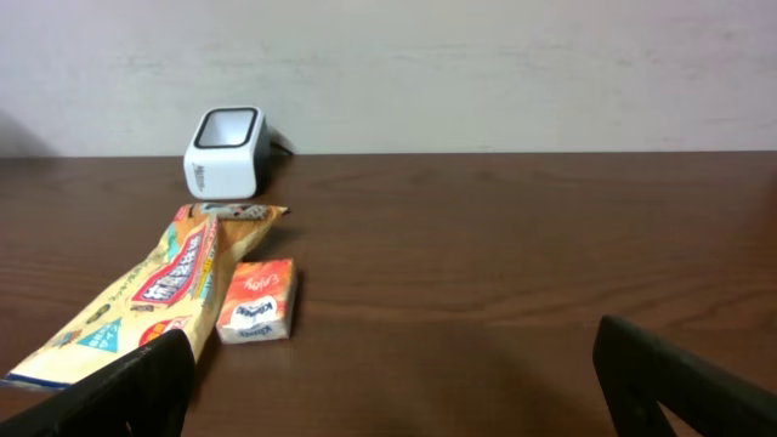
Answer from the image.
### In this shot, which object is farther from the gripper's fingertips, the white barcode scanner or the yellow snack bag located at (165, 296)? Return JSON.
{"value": "white barcode scanner"}

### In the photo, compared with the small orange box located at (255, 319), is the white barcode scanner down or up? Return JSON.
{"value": "up"}

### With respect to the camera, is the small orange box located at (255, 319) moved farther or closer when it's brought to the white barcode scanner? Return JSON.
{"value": "farther"}

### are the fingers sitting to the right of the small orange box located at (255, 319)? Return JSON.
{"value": true}

